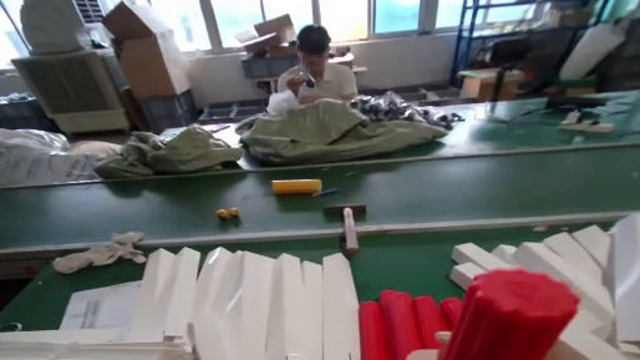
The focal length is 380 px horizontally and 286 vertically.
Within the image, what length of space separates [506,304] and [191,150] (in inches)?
61.51

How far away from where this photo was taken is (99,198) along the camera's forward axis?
154.1 cm

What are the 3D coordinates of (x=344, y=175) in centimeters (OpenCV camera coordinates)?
(9.1, -1.6, 152.0)

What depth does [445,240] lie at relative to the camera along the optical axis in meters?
0.976

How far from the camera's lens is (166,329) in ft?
2.102

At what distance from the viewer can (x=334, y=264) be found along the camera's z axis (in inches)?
32.88

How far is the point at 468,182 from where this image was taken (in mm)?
1651

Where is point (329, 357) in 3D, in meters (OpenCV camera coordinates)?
(0.018, 0.382, 0.558)

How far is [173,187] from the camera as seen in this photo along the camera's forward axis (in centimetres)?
165.2

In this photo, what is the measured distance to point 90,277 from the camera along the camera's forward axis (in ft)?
2.955

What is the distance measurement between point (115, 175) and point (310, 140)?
84.3 centimetres

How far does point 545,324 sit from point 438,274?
28.90 inches

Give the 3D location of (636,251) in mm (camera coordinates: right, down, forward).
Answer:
(548, 161, 663)

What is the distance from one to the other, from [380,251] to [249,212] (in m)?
0.536

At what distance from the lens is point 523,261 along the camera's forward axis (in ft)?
2.570

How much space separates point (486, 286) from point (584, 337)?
0.622 m

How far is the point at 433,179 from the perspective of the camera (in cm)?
164.9
